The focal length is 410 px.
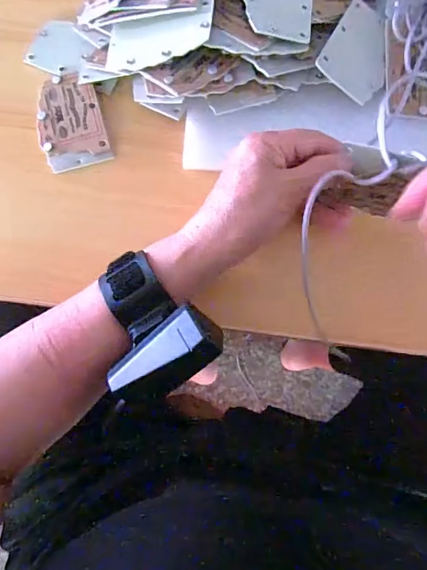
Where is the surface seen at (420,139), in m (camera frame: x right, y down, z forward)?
(0.165, -0.116, 0.328)

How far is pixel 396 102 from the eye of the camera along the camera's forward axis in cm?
32.4

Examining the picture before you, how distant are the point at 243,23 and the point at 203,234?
177 mm

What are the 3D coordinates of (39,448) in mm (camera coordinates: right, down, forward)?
(-114, 106, 270)

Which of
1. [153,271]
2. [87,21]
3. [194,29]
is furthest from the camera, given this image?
[87,21]

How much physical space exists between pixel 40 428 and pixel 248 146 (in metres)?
0.23

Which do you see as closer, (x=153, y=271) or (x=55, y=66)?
(x=153, y=271)

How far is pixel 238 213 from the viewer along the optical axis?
0.838ft

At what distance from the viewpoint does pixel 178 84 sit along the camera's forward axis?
30.5 centimetres

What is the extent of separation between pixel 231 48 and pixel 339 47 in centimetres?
9.1

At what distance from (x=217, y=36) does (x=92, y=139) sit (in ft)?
0.42

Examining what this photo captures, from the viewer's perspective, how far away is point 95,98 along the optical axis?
33.9cm

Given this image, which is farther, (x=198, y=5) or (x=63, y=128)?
(x=63, y=128)

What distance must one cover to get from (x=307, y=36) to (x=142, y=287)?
8.92 inches

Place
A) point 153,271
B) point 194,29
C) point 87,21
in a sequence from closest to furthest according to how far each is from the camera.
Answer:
point 153,271 < point 194,29 < point 87,21

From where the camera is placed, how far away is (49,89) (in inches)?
13.46

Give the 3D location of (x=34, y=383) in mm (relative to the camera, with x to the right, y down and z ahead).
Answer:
(-112, 62, 258)

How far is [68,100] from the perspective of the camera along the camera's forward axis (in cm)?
34.0

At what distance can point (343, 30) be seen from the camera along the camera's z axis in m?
0.33

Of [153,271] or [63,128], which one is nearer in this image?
[153,271]

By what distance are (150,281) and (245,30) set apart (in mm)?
206

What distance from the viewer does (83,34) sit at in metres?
0.34

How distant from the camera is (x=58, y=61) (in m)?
0.35
